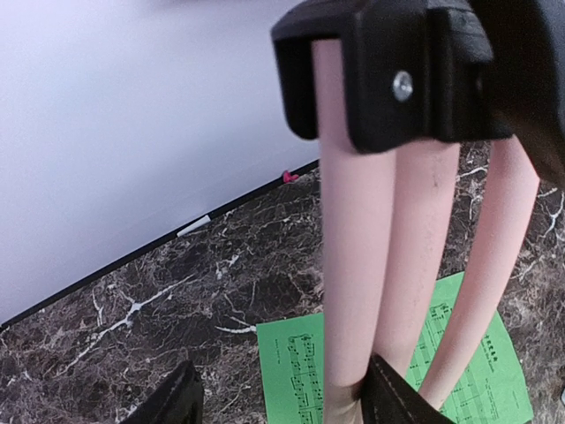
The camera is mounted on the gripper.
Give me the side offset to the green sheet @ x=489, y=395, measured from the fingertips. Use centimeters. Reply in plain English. Just about 23.3 centimeters to the right.
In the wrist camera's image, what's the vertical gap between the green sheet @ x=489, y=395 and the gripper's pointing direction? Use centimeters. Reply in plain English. Jog 19.0 centimeters down.
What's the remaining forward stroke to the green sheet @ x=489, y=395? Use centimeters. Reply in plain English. It's 7.0 centimeters.
